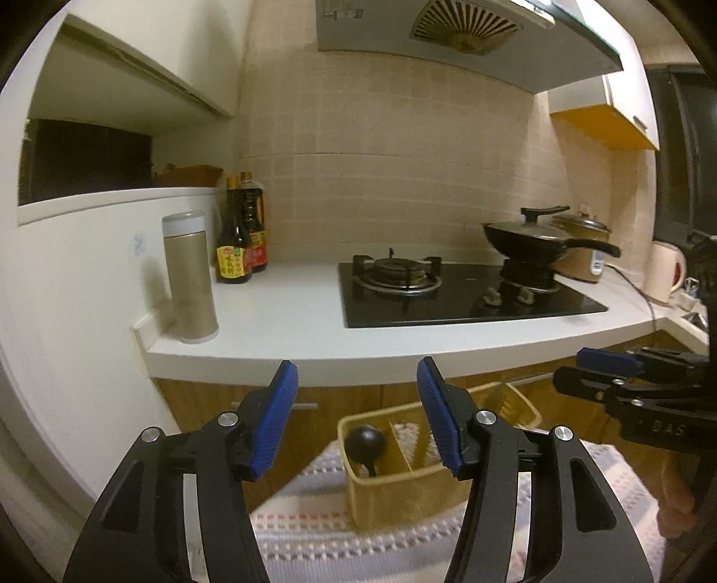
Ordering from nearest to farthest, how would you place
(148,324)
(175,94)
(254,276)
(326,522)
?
(326,522)
(148,324)
(175,94)
(254,276)

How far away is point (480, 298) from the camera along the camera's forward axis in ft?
1.945

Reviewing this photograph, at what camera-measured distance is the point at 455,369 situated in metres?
0.405

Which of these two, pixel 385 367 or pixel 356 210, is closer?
pixel 385 367

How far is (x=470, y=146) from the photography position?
83.2cm

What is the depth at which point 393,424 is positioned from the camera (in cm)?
24.3

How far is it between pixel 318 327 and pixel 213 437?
1.285 ft

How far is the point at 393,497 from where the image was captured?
18.7 cm

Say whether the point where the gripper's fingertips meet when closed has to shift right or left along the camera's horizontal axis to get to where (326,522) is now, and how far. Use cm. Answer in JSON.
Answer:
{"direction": "left", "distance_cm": 3.9}

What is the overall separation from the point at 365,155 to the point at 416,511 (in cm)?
91.2

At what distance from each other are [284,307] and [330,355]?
0.645ft

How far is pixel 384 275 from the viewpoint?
650 millimetres

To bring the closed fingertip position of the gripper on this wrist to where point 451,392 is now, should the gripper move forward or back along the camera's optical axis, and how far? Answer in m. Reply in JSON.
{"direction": "back", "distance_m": 0.038}

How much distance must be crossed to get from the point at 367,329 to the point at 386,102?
2.530 feet

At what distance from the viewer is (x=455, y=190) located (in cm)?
88.7

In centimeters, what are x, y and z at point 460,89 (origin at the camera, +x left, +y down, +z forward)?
(-37.2, -76.3, 74.8)

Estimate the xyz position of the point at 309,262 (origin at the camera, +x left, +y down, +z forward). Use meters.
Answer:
(0.163, -0.117, 0.882)

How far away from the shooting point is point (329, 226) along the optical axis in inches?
34.96

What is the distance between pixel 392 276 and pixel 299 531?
0.544m

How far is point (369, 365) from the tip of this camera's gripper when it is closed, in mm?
260

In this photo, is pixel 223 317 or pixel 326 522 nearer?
pixel 326 522

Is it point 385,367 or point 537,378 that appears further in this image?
point 537,378

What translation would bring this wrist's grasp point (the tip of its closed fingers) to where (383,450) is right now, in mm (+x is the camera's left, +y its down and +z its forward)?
(-22, 107, 98)

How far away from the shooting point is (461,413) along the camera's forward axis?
8.1 centimetres

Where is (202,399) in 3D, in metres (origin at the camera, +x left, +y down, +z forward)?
(0.268, 0.173, 0.393)

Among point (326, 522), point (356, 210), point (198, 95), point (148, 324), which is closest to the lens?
point (326, 522)

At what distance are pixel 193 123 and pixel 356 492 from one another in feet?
3.364
